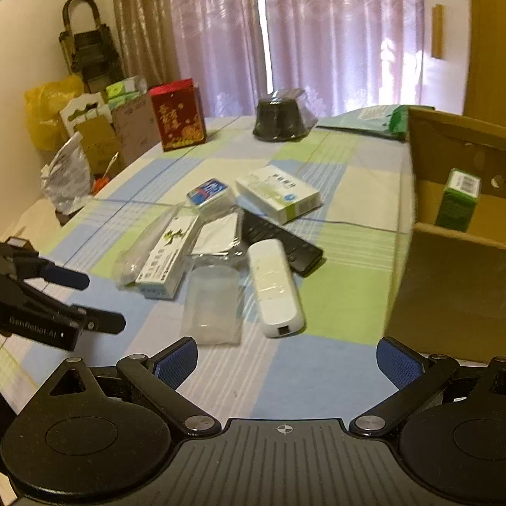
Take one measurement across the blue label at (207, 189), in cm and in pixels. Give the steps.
Real span ≈ 4.9 cm
Edge pixels: (190, 200), (221, 182)
Apparent span = sqrt((221 - 190)^2 + (200 - 182)^2) = 36 px
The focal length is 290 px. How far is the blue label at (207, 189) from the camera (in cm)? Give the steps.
Depth = focal length * real span / apparent span = 290 * 4.9 / 36 = 39.5 cm
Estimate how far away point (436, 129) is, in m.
0.366
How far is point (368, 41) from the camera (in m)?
1.064
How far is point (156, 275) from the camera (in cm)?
29.0
